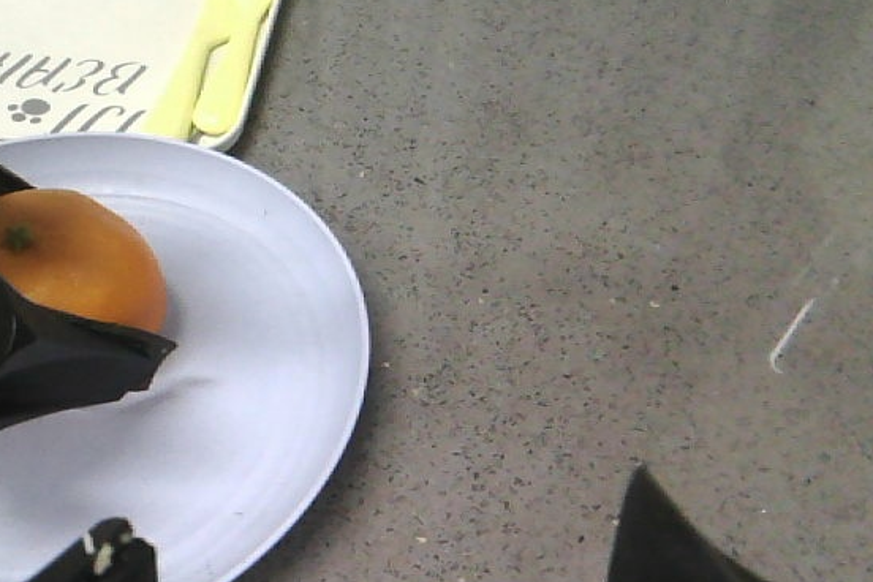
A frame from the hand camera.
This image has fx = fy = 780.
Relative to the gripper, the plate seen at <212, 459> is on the left.
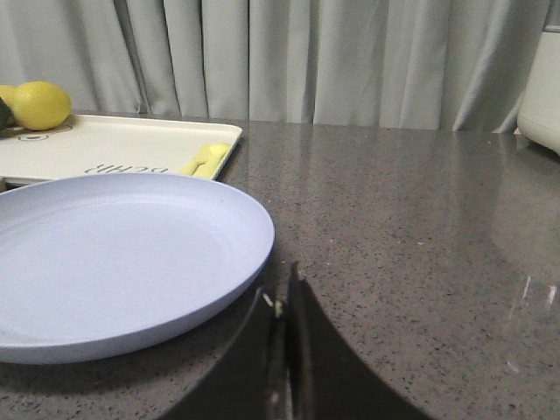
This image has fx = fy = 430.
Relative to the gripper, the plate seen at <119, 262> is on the left.
